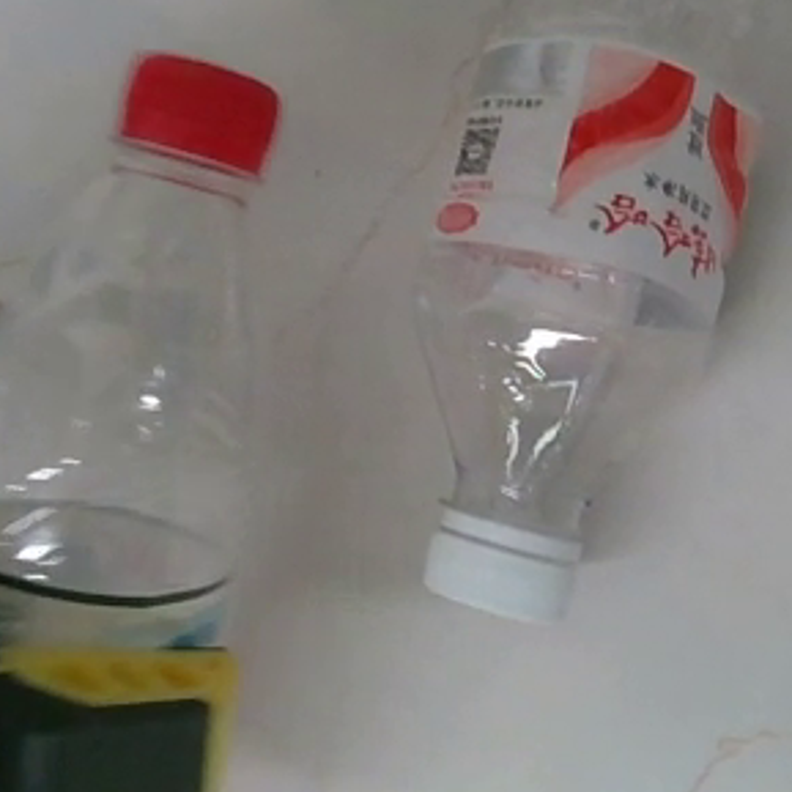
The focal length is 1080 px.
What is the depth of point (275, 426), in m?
0.318
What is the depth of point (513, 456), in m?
0.223
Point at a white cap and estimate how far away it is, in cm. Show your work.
Location: (508, 571)
Endpoints: (429, 551), (572, 587)
Size in pixels = sqrt((572 - 429)^2 + (587 - 551)^2) = 147 px
True size: about 3.1 cm
Distance = focal length * true size / size in pixels = 1080 * 3.1 / 147 = 22.8 cm
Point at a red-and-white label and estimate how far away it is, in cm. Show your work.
Location: (601, 154)
Endpoints: (463, 123), (745, 203)
Size in pixels = sqrt((745 - 463)^2 + (203 - 123)^2) = 293 px
True size: about 6.4 cm
Distance = focal length * true size / size in pixels = 1080 * 6.4 / 293 = 23.6 cm
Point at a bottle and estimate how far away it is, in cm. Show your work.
Location: (587, 223)
Endpoints: (478, 77), (753, 152)
Size in pixels = sqrt((753 - 478)^2 + (152 - 77)^2) = 285 px
True size: about 6.2 cm
Distance = focal length * true size / size in pixels = 1080 * 6.2 / 285 = 23.5 cm
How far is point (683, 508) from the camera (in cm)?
25.0
